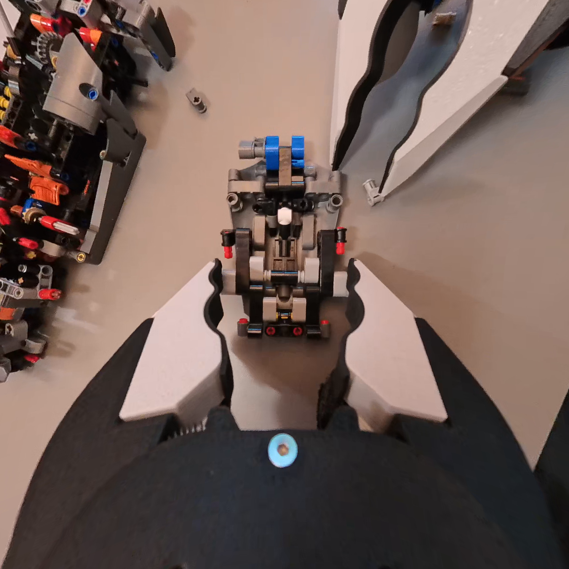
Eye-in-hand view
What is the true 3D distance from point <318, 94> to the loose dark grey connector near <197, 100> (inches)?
About 3.4 inches
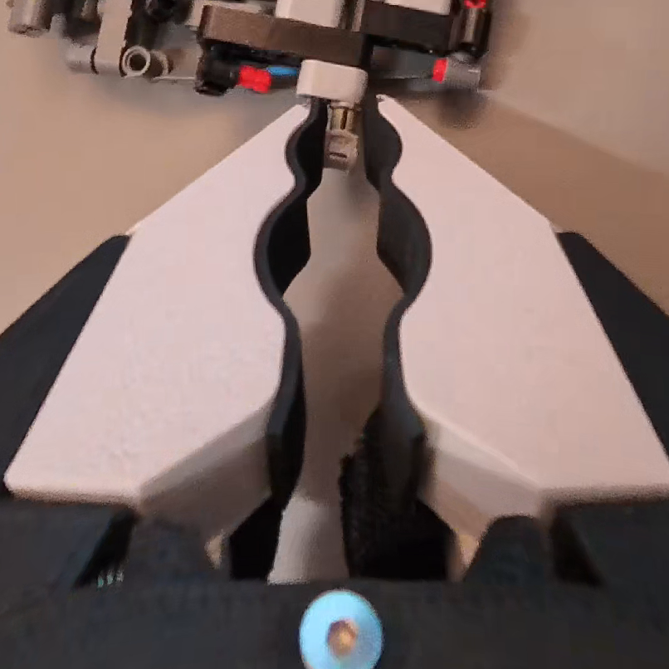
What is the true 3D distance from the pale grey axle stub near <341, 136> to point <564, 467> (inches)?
About 3.7 inches
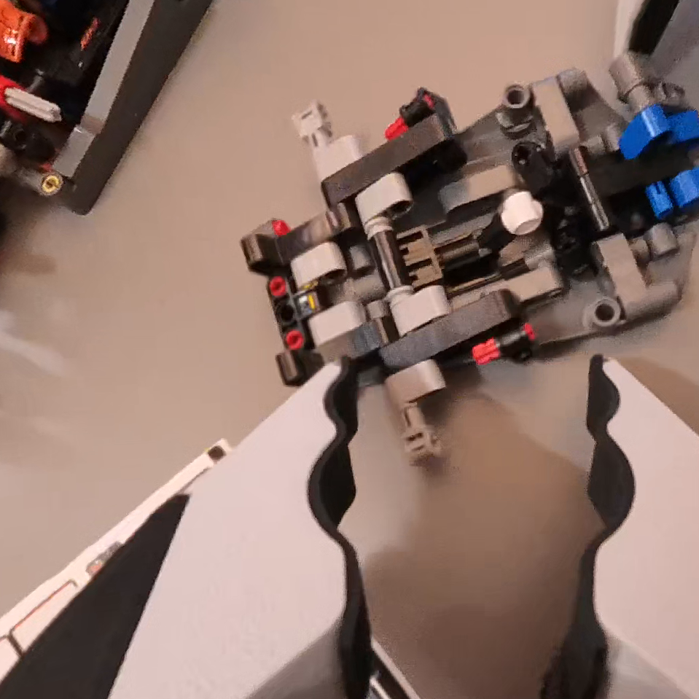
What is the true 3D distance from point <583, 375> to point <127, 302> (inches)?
About 5.5 inches
